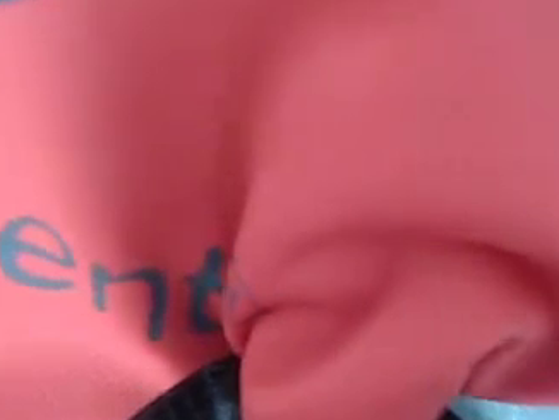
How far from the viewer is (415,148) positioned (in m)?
0.102

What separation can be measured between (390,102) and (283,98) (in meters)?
0.015

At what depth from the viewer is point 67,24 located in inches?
4.20

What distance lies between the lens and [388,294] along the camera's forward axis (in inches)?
4.23

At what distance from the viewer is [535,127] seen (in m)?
0.098

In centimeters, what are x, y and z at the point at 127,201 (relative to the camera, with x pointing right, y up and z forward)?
(-2.3, 0.1, 11.9)

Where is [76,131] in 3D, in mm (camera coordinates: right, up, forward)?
(-29, 11, 114)

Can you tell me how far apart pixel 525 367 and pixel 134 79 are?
7.0cm

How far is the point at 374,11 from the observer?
0.324 feet

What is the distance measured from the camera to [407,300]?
0.106m

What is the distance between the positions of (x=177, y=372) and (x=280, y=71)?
5.6 centimetres

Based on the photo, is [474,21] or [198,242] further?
[198,242]

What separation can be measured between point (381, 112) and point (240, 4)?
0.023 m

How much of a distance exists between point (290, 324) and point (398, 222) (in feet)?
0.073

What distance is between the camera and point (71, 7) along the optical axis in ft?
0.346

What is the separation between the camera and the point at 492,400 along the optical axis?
0.115 meters

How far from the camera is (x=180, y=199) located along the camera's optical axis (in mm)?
118

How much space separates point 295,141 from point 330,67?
1.1 cm

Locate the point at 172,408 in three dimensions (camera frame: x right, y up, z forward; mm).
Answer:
(-16, -29, 113)
